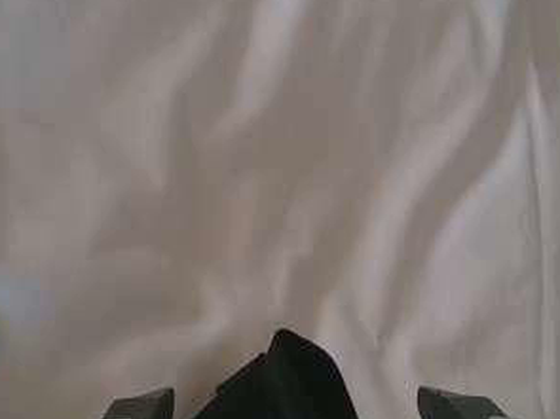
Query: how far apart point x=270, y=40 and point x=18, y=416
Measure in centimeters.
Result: 24.5 cm
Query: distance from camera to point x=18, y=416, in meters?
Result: 0.248 m
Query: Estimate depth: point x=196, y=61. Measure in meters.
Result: 0.372 m
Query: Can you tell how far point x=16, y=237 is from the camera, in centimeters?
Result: 27.2 cm
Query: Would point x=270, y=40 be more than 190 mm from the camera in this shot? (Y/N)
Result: Y
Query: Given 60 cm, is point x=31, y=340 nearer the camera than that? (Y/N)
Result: Y
